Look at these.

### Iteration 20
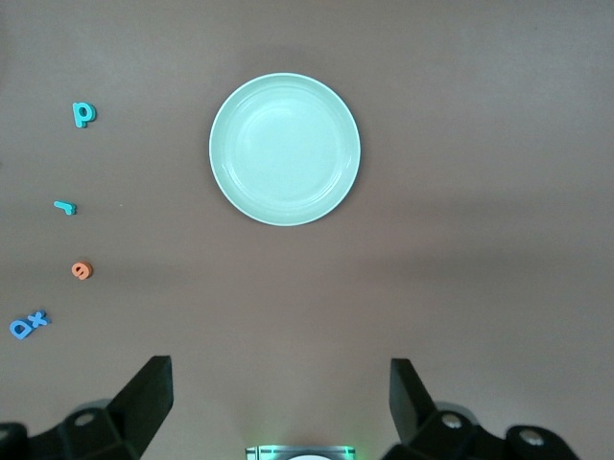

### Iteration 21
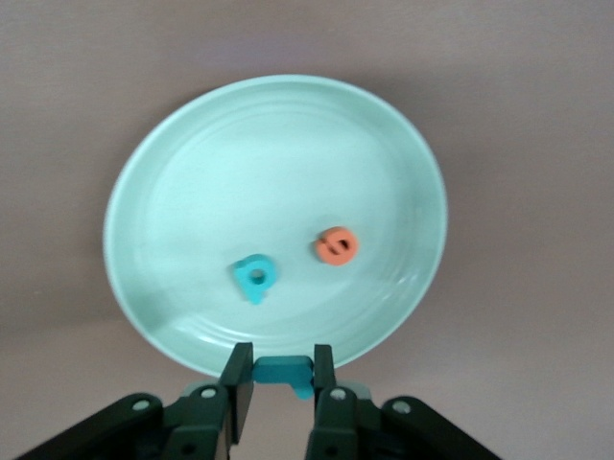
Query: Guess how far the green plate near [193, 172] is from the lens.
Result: 8.0 inches.

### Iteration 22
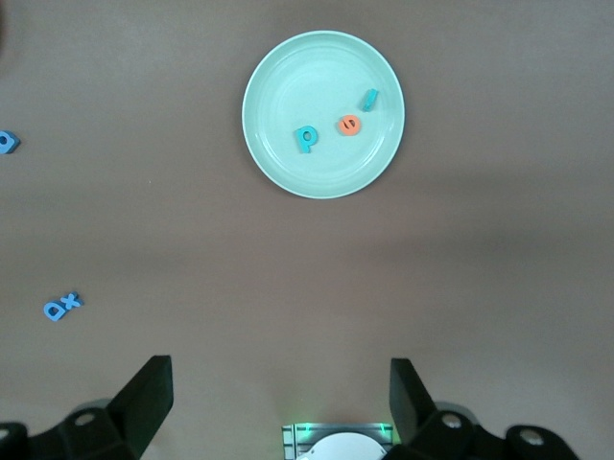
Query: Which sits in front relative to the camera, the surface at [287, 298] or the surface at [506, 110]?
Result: The surface at [506, 110].
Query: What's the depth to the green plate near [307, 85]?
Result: 18.1 inches.
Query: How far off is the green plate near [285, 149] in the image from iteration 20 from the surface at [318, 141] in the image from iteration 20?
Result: 1.8 inches.
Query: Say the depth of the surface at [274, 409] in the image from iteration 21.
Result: 12.0 inches.
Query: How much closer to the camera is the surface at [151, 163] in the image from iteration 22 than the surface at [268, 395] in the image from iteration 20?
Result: 5.0 inches.
